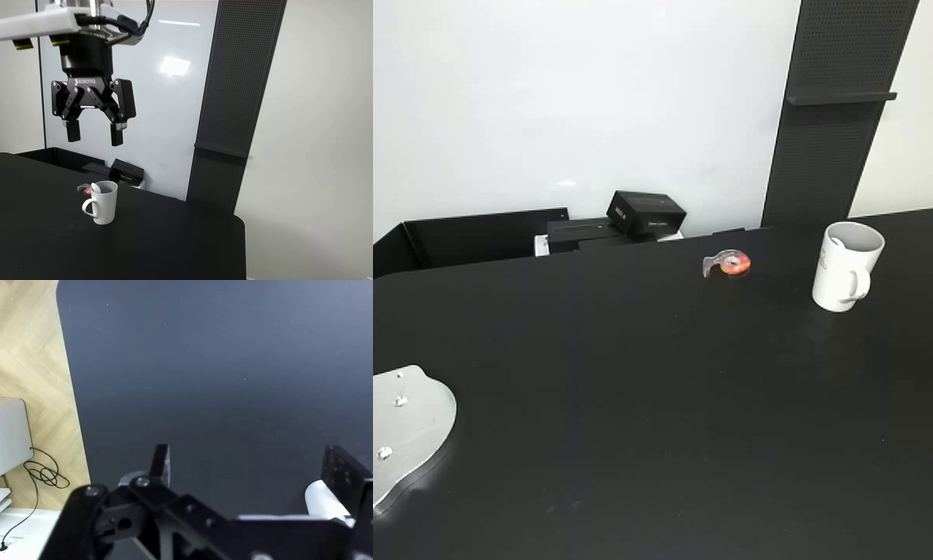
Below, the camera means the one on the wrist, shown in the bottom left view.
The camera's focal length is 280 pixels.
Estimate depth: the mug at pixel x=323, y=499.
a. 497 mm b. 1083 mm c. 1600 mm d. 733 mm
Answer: a
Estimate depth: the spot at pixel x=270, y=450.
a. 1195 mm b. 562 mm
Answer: b
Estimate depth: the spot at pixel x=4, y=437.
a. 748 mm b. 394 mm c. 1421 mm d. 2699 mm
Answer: c
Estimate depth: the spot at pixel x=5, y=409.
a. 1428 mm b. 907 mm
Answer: a
